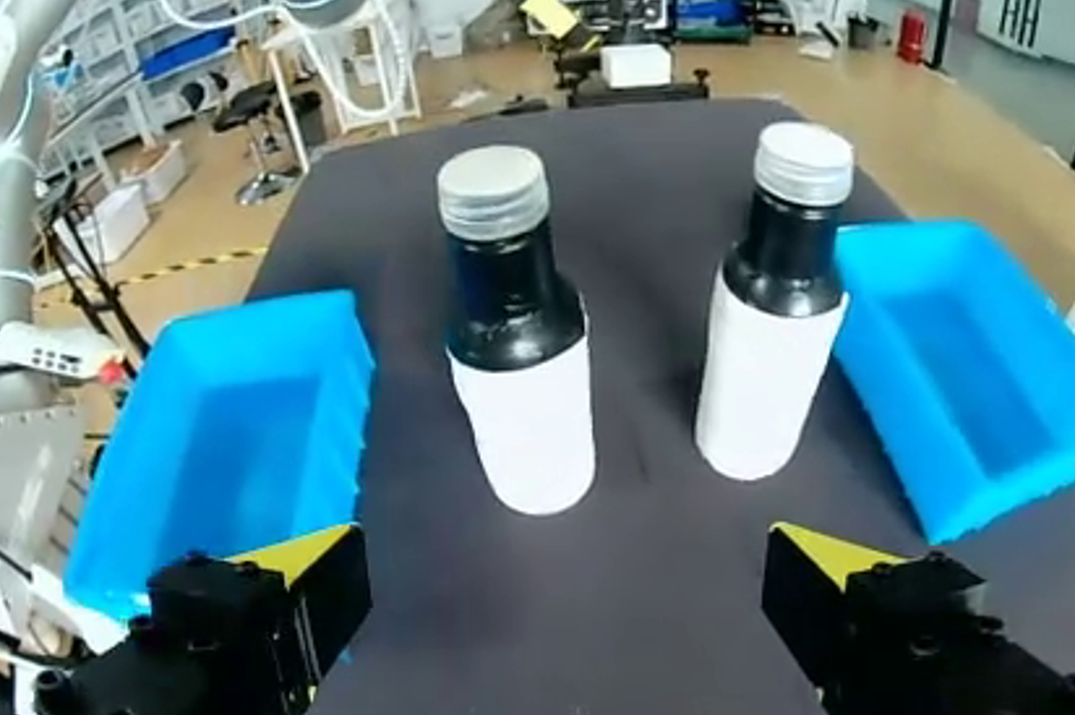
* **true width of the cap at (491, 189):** 0.038 meters
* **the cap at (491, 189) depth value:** 0.177 meters
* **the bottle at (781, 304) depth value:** 0.227 meters
